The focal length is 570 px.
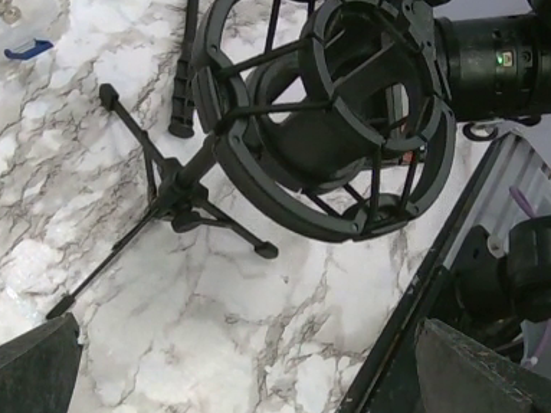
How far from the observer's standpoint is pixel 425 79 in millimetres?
290

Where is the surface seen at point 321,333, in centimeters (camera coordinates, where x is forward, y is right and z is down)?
(49.6, 4.1, 11.3)

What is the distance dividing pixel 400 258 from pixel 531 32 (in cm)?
31.8

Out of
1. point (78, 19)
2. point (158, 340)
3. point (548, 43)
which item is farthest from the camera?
point (78, 19)

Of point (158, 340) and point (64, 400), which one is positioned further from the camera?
point (158, 340)

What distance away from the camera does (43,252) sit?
393 millimetres

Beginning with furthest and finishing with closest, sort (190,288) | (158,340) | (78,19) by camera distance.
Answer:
1. (78,19)
2. (190,288)
3. (158,340)

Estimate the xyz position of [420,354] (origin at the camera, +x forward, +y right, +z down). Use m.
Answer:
(0.143, 0.038, 0.038)

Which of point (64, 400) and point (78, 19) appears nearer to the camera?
point (64, 400)

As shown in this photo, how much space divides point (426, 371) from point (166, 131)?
15.36 inches

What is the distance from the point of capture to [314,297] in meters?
0.507

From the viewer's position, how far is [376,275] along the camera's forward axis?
0.560 metres

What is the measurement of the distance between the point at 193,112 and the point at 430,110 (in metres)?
0.265

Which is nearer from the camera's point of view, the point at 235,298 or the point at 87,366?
the point at 87,366

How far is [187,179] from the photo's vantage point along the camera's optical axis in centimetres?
38.7

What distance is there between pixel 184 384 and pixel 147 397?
31mm

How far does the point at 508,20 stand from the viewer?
12.25 inches

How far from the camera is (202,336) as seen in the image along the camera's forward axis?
0.432 meters

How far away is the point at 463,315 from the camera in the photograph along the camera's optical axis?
0.592 m

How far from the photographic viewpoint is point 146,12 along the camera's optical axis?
530 millimetres

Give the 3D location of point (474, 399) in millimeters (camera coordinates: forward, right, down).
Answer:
(104, 38, 37)

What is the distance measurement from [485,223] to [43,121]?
20.10 inches

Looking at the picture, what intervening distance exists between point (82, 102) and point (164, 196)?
124 millimetres
